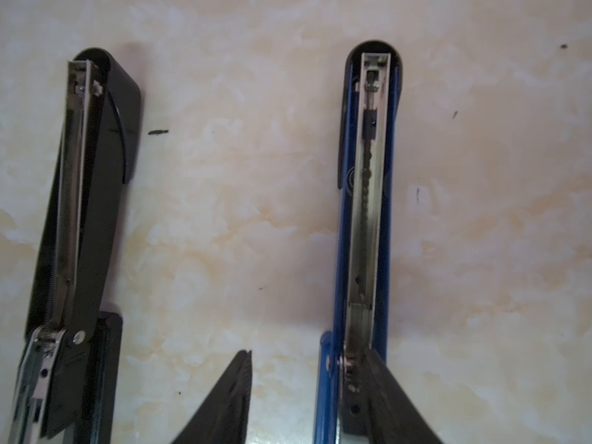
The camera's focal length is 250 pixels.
<question>Which is nearer in depth, the point at (135, 180) or the point at (423, 349)? Reply in plain English.</question>
<answer>The point at (423, 349) is closest.</answer>
<question>Kindly provide the distance between the point at (411, 319) and the point at (423, 349). (in cm) Reply in plain English.</question>
<answer>Around 1.5 cm.</answer>
<question>Let me know the depth of the blue stapler at pixel (368, 192). (in cm) Reply in plain English.</question>
<answer>Its depth is about 11.6 cm.</answer>
<question>Under 6 cm from the camera, the black stapler at pixel (81, 192)?</question>
<answer>No</answer>
<question>Depth check: which is nearer the camera, the point at (391, 135) or the point at (112, 168)? Reply in plain English.</question>
<answer>The point at (391, 135) sits closer.</answer>
<question>Tell me the distance from the viewpoint to the point at (84, 32). (in cm) Reply in plain English.</question>
<answer>17.5 cm, roughly.</answer>
<question>What depth would a depth sensor at the camera report for the point at (411, 319)? (in cm) Reply in plain English.</question>
<answer>It's roughly 13.0 cm from the lens.</answer>
<question>Find the depth of the point at (317, 121). (in cm) Reply in plain English.</question>
<answer>The camera is 14.8 cm from the point at (317, 121).</answer>
